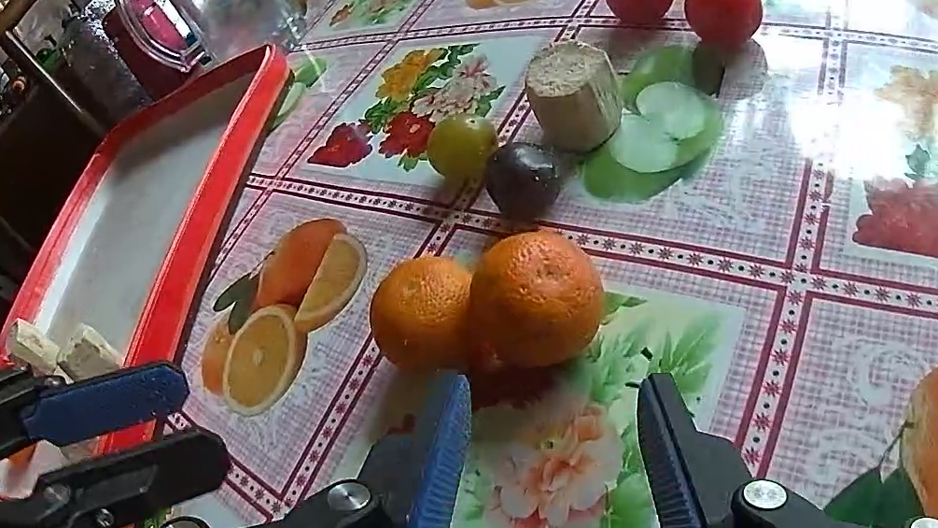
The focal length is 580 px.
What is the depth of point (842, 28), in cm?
20.9
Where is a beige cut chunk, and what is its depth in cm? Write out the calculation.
Position in the image: (575, 96)
Edges: (533, 113), (617, 78)
Size in the image = sqrt((617 - 533)^2 + (113 - 78)^2) = 91 px
True size: about 3.3 cm
Distance from the camera = focal length * true size / size in the image = 580 * 3.3 / 91 = 21.0 cm
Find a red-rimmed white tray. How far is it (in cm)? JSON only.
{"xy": [197, 241], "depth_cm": 23.5}
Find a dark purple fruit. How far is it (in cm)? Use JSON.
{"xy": [525, 178], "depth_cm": 18.6}
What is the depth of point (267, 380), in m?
0.192
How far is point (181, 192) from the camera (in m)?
0.307
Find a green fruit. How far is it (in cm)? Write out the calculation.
Position in the image: (460, 145)
Edges: (444, 180), (475, 118)
Size in the image = sqrt((475 - 444)^2 + (180 - 118)^2) = 69 px
True size: about 2.6 cm
Distance from the camera = focal length * true size / size in the image = 580 * 2.6 / 69 = 21.9 cm
